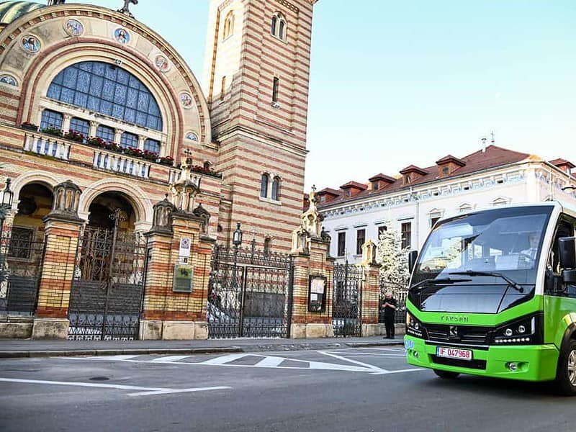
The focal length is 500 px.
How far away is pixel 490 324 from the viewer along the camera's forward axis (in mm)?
6410

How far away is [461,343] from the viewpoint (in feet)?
21.9

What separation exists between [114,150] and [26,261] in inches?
368

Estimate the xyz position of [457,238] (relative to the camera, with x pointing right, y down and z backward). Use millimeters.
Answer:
(2715, 363, -7926)

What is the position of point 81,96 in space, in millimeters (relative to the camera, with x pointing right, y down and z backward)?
(-10356, -5998, -24766)

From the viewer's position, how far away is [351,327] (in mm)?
17859

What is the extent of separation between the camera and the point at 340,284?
1831 centimetres

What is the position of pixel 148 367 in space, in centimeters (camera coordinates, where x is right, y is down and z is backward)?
(-238, 259, -845)

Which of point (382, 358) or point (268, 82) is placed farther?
point (268, 82)

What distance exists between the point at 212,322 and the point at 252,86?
17.0 metres

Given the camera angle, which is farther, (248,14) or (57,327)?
(248,14)

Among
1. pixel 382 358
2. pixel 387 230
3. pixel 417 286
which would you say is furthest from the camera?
pixel 387 230

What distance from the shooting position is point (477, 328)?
6520 mm

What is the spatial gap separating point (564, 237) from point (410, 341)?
266 centimetres

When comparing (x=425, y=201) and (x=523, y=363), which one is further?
(x=425, y=201)

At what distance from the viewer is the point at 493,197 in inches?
1277

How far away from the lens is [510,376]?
6.21 metres

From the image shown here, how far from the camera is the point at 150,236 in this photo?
44.3 feet

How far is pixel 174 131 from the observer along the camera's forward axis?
1079 inches

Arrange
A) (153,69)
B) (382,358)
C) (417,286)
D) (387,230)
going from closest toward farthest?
1. (417,286)
2. (382,358)
3. (153,69)
4. (387,230)

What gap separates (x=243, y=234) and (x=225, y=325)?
12212 millimetres

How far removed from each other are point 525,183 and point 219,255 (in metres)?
23.4

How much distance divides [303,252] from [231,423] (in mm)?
11712
